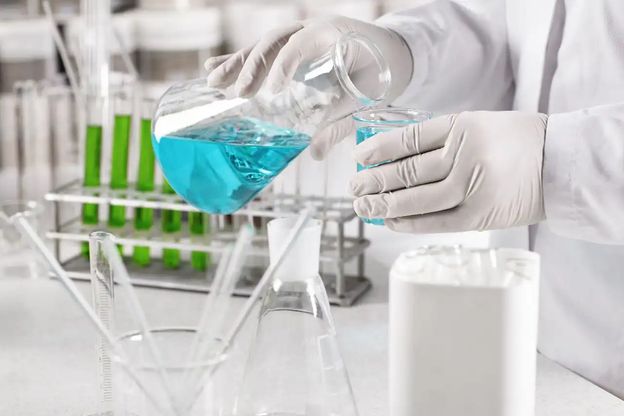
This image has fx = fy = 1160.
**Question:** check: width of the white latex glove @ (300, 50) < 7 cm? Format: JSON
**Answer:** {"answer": false}

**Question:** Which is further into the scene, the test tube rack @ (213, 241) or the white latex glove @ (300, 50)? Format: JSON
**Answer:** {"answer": "test tube rack"}

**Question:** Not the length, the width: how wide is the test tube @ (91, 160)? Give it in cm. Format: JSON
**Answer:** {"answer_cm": 1.7}

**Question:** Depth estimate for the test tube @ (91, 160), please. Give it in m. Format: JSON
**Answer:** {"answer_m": 1.247}

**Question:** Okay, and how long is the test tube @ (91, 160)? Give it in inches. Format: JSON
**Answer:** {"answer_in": 6.8}

